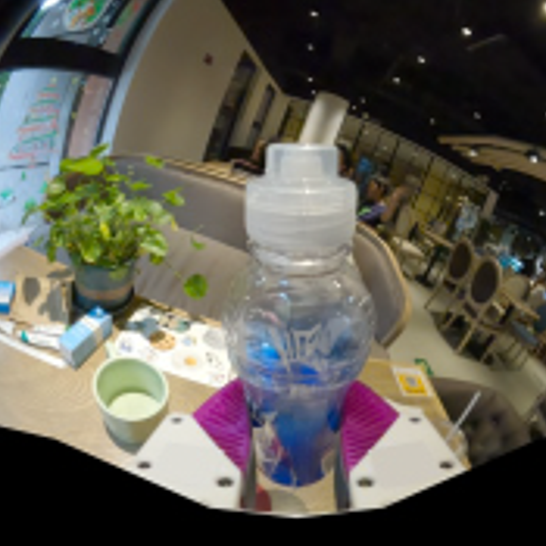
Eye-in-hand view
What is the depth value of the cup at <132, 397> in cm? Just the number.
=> 33
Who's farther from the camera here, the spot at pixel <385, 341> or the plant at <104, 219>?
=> spot at pixel <385, 341>
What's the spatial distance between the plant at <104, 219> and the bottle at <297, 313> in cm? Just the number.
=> 39
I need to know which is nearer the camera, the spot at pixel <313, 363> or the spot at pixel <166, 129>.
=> spot at pixel <313, 363>
